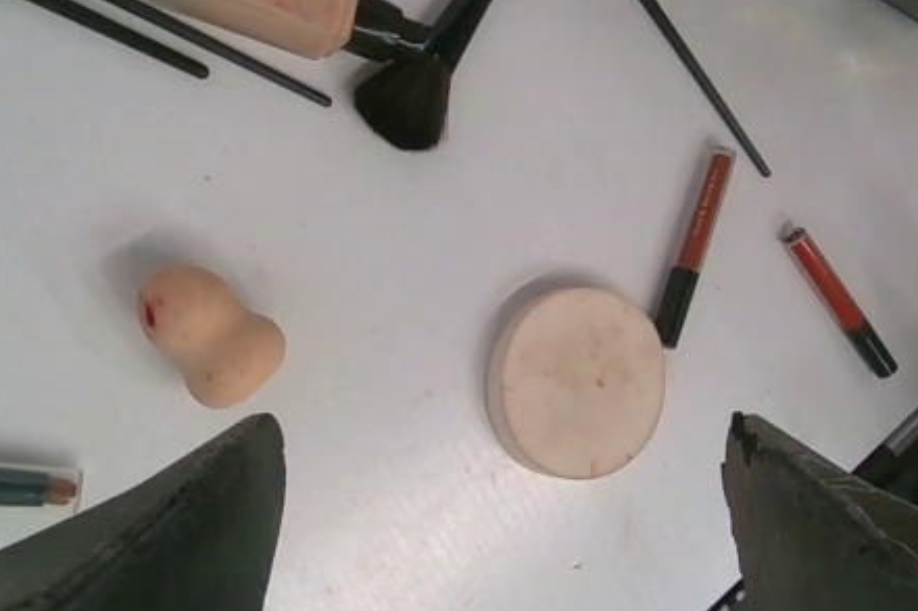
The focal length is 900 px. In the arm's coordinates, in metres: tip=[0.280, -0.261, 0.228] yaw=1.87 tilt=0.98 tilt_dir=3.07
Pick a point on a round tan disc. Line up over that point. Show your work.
Round tan disc: at (576, 365)
Where the gripper would land: (253, 383)
Gap right in the picture ~ 0.146 m
Gap up in the picture ~ 0.002 m
Picture right, in the arm's axes = (cos(yaw), sin(yaw)) = (cos(1.87), sin(1.87)) = (-0.295, 0.956)
Picture up, in the arm's axes = (-sin(yaw), cos(yaw)) = (-0.956, -0.295)
Move = gap right * picture right + gap up * picture up = 0.146 * (-0.295, 0.956) + 0.002 * (-0.956, -0.295) = (-0.045, 0.139) m
New position = tip + move = (0.280, -0.261) + (-0.045, 0.139) = (0.235, -0.122) m
Length of the move = sqrt((-0.045)**2 + 0.139**2) = 0.146 m
Lined up already (within 0.02 m)? 0.146 >= 0.02, so no
